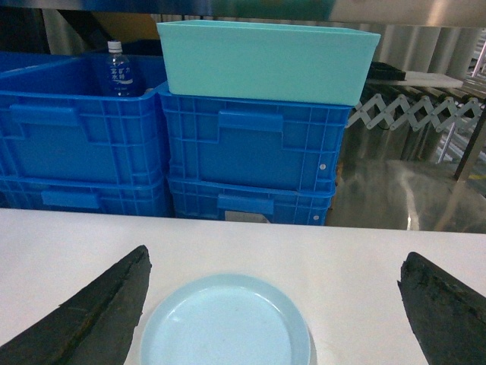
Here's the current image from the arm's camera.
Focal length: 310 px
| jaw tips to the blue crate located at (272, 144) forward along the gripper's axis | 41.1 centimetres |
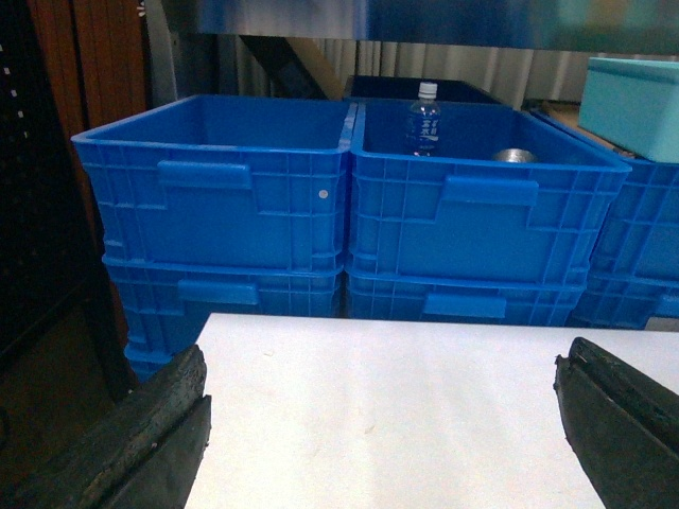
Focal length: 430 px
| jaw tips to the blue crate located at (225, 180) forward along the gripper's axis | 38.1 centimetres |
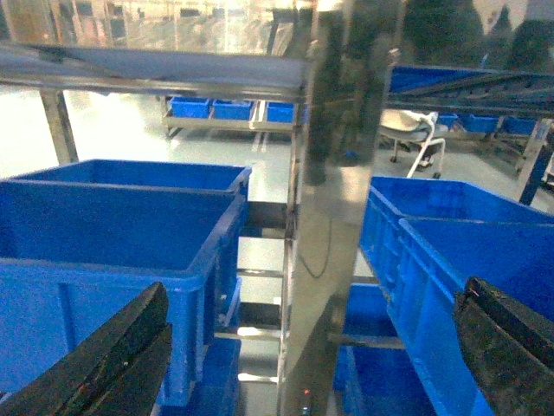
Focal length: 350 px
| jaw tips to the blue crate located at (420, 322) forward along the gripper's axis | 24.7 centimetres |
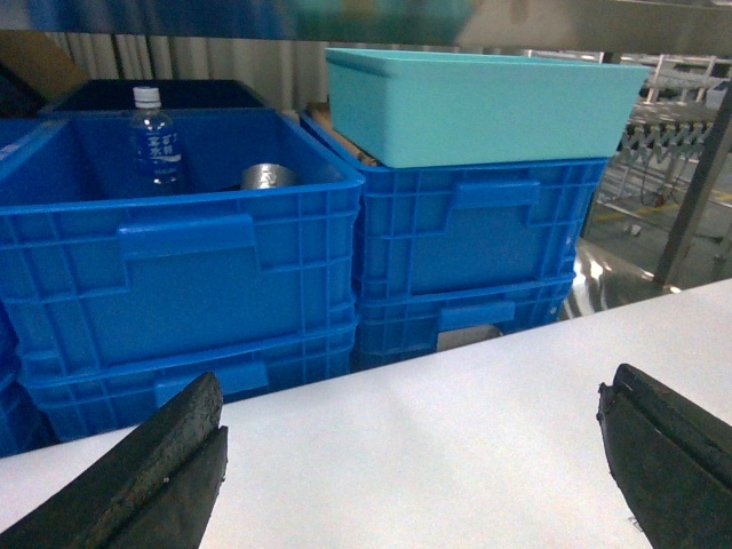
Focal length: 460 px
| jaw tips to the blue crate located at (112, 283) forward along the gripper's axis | 25.5 centimetres |
